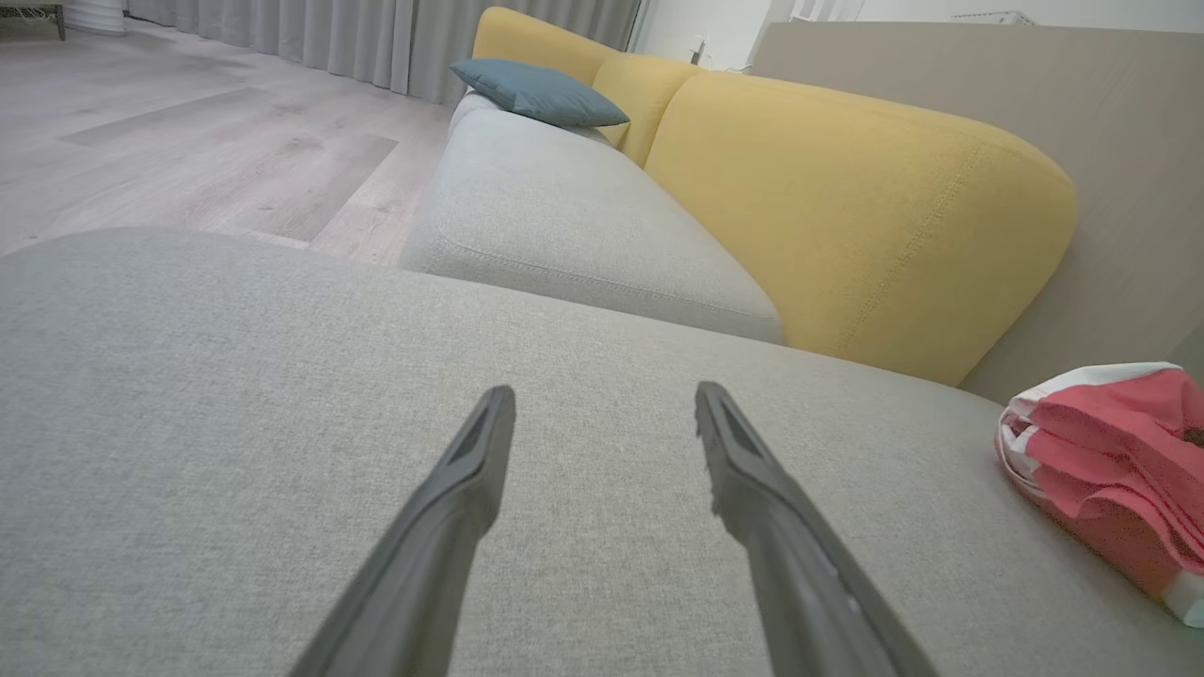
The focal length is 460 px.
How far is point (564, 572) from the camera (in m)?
0.191
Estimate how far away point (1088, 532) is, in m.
0.314
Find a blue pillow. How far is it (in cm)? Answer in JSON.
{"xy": [537, 92], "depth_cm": 147.8}
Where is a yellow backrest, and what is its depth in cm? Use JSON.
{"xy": [884, 208], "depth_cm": 63.4}
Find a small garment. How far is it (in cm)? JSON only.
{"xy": [1101, 431], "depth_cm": 30.2}
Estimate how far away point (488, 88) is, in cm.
152.1
